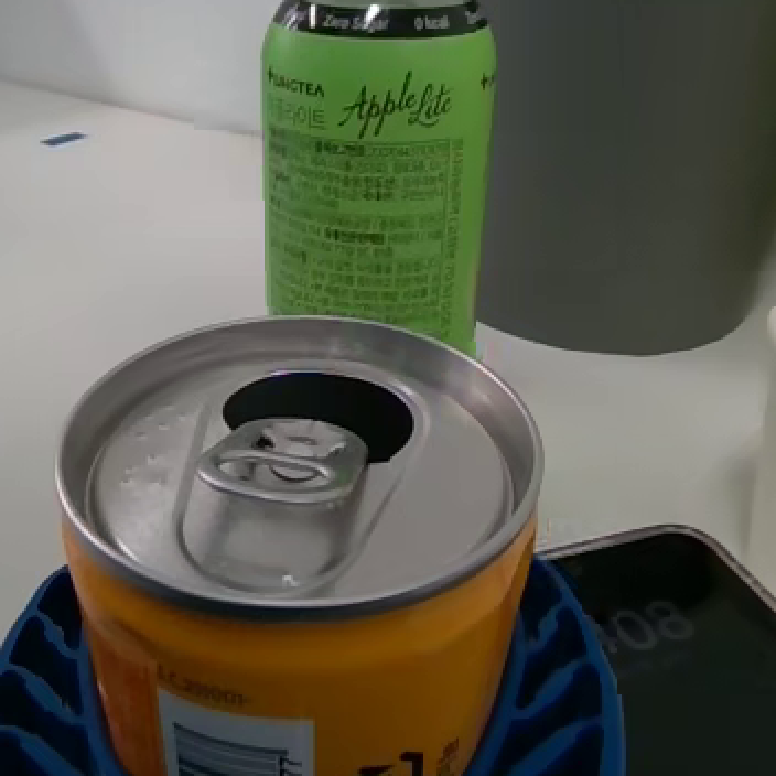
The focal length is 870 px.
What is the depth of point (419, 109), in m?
0.21
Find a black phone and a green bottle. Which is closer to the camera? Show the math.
Black phone: pixel (724, 715), depth ≈ 17.7 cm
Green bottle: pixel (378, 106), depth ≈ 20.8 cm
Comparison: 17.7 < 20.8
Answer: black phone
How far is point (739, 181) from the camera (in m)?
0.36
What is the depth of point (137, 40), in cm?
76.7
